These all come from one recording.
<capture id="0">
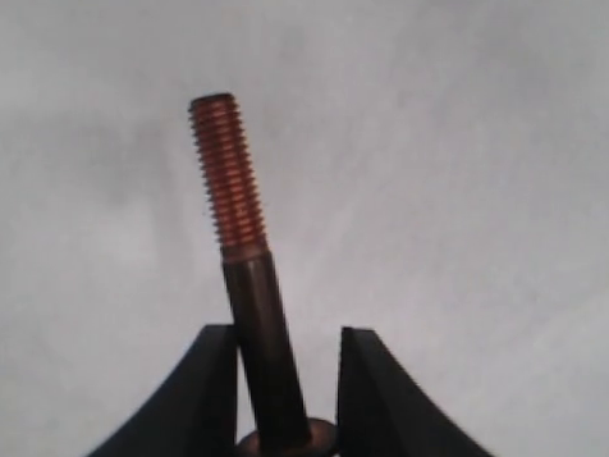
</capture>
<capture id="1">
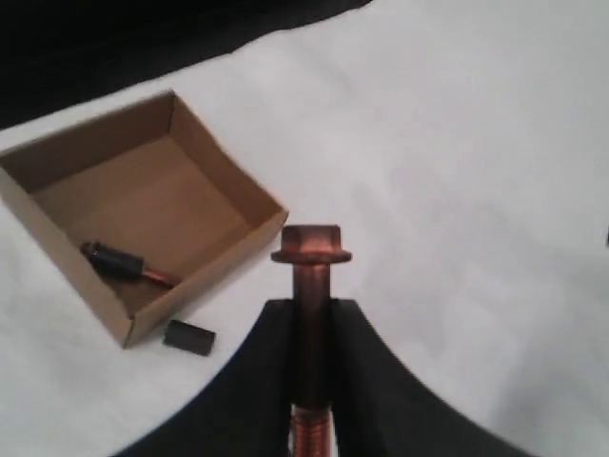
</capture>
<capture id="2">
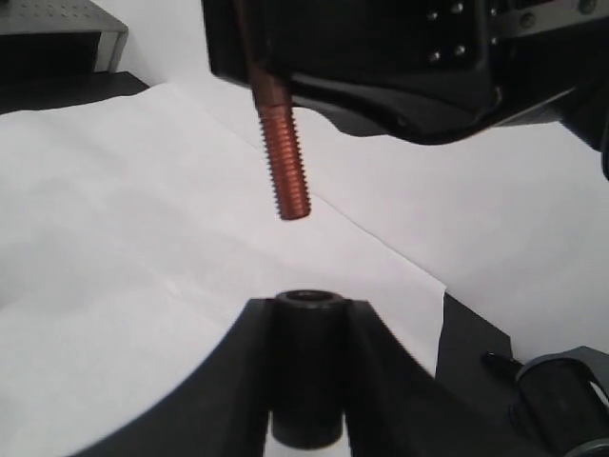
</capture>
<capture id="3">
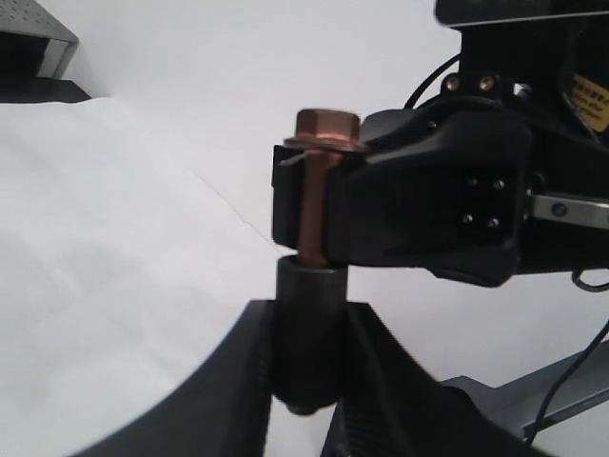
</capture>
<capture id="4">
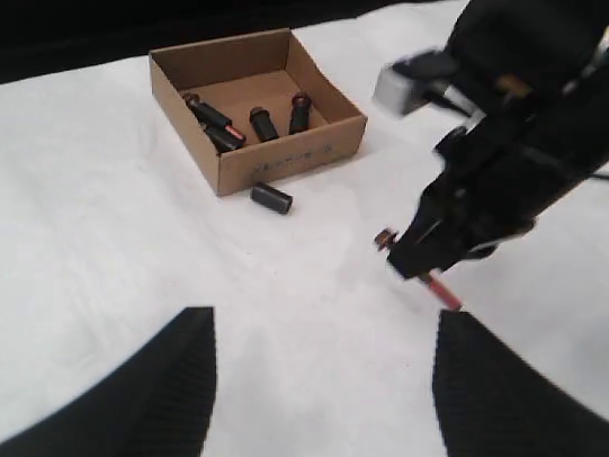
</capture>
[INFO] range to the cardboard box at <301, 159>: 49.7 centimeters.
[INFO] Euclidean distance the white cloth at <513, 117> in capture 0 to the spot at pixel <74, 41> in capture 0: 12.9 centimeters.
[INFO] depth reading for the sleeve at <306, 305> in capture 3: 10.3 centimeters.
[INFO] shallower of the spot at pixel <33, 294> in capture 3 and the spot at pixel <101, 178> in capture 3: The spot at pixel <33, 294> in capture 3.
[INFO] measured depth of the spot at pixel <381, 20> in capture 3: 64.1 centimeters.
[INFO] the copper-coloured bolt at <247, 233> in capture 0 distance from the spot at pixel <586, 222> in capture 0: 12.8 centimeters.
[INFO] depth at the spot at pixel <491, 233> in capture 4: 30.0 centimeters.
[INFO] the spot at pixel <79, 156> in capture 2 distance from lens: 55.3 centimeters.
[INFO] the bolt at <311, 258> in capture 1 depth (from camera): 10.6 centimeters.
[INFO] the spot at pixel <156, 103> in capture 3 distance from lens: 77.7 centimeters.
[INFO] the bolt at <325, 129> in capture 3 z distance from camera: 10.5 centimeters.
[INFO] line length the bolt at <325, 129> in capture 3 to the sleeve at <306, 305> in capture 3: 3.9 centimeters.
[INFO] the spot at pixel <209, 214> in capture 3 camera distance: 73.1 centimeters.
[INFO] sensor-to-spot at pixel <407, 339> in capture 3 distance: 74.1 centimeters.
